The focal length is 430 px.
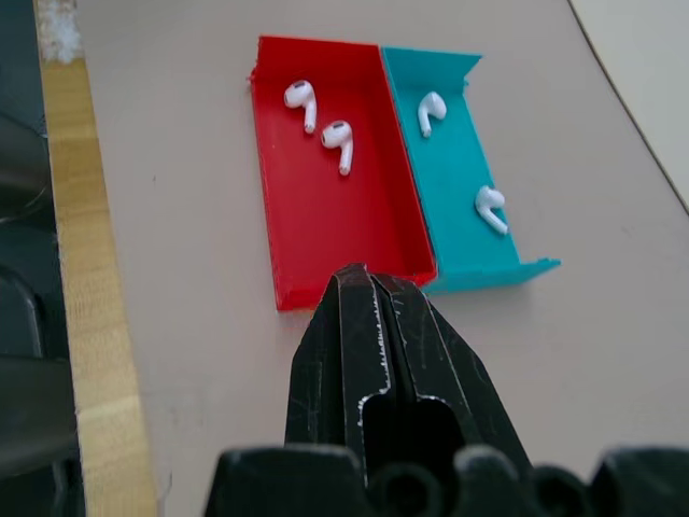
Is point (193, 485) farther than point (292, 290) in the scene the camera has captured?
No

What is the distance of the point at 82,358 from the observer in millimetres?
179

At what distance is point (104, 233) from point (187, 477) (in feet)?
0.39

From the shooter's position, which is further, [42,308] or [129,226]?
[42,308]

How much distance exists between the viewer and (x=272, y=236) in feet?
0.71

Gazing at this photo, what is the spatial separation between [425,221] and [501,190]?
7.8 centimetres

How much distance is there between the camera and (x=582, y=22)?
1.207 feet

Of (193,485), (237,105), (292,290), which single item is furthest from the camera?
(237,105)

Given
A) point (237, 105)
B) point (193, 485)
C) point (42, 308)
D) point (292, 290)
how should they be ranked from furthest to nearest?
point (42, 308) > point (237, 105) > point (292, 290) > point (193, 485)

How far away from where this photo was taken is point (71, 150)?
0.22 meters

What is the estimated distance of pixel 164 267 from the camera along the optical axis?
202mm

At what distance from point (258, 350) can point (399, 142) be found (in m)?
0.13

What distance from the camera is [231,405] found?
18.5cm

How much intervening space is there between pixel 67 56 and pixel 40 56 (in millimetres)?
13

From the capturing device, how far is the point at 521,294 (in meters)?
0.24

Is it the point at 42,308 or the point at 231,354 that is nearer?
the point at 231,354

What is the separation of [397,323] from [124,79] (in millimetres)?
239

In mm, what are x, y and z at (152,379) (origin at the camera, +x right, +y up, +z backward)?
(-80, -52, -182)

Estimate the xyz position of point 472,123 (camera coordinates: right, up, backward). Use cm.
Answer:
(9.0, 9.0, -28.6)

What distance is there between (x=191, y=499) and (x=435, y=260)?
14.9cm

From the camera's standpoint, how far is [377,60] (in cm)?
25.0

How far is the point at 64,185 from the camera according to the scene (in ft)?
0.68

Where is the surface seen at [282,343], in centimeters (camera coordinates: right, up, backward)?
(-2.6, -4.0, -20.1)
